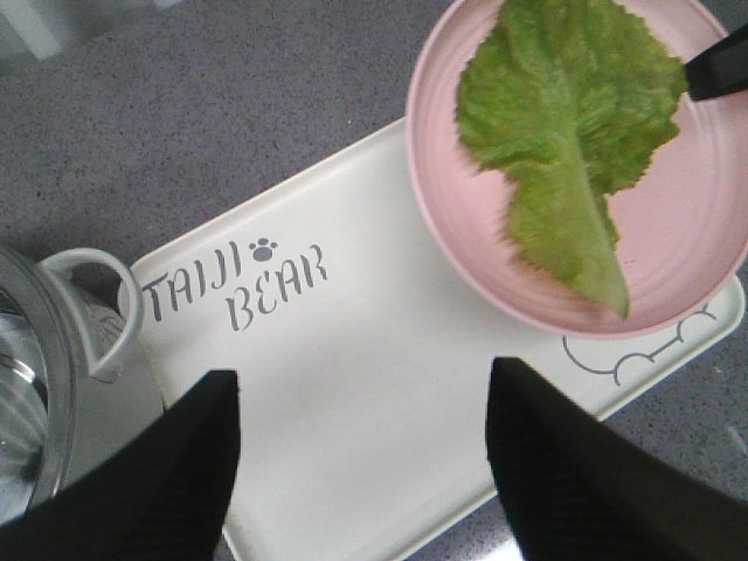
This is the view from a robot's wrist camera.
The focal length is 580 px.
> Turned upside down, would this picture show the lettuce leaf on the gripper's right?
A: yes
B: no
B
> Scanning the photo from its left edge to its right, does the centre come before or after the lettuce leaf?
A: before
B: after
A
